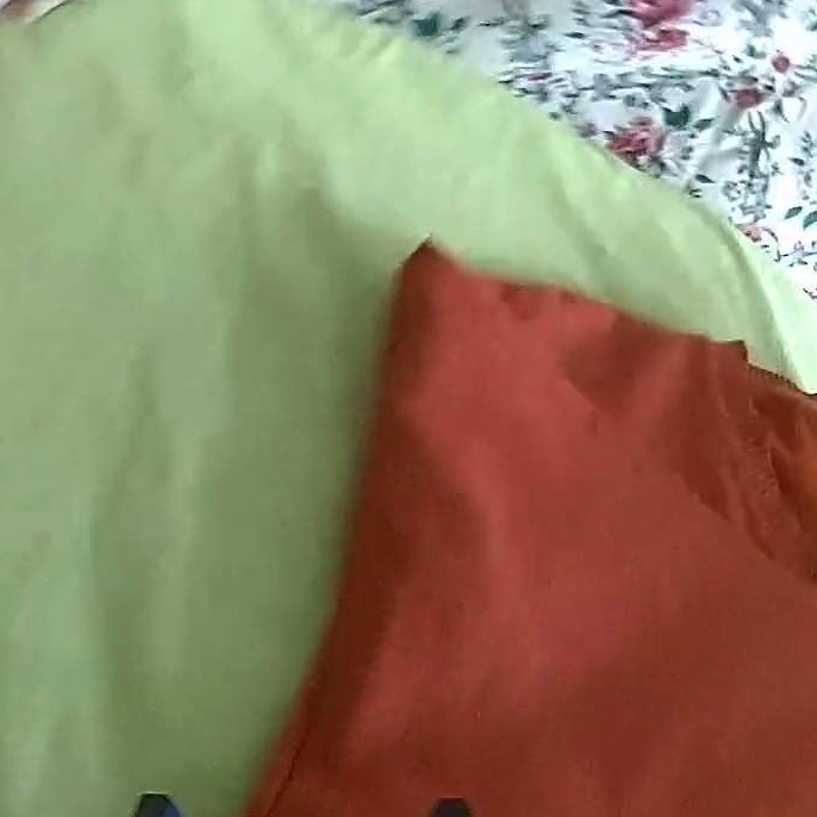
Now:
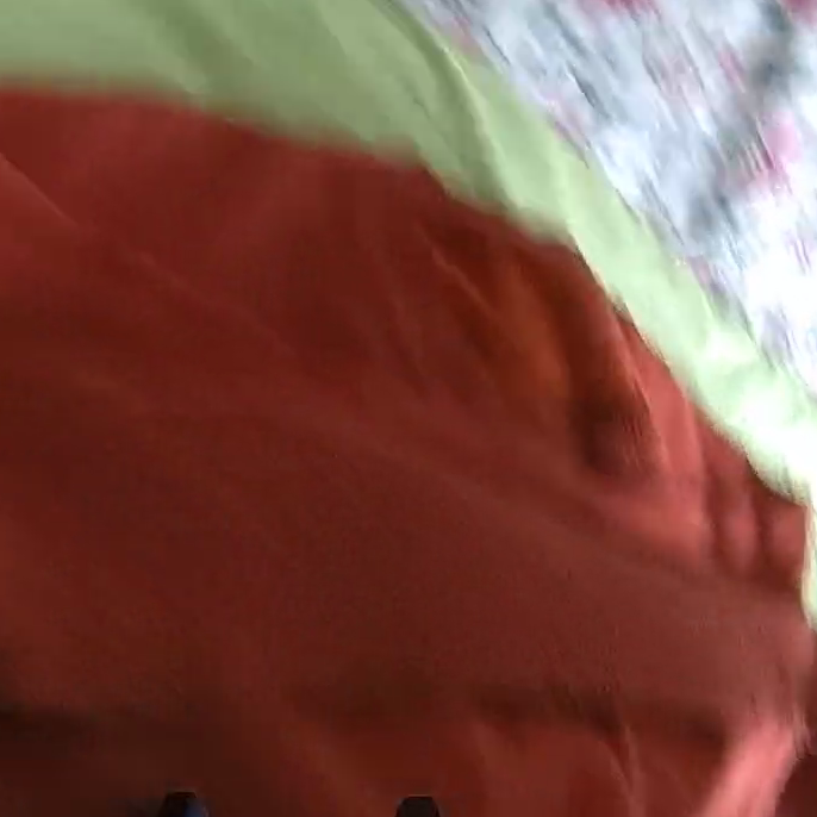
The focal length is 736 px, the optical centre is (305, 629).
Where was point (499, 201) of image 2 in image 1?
[790, 375]
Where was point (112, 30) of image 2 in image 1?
[541, 234]
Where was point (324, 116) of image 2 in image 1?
[678, 309]
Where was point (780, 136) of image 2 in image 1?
out of view
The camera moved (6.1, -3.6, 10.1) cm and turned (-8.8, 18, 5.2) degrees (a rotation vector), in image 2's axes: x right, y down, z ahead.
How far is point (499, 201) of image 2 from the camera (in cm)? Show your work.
In image 1: (790, 375)
Lens distortion: too large to triangulate
Depth ≈ 24.8 cm
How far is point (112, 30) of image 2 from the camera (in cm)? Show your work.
In image 1: (541, 234)
Lens distortion: too large to triangulate
Depth ≈ 17.0 cm
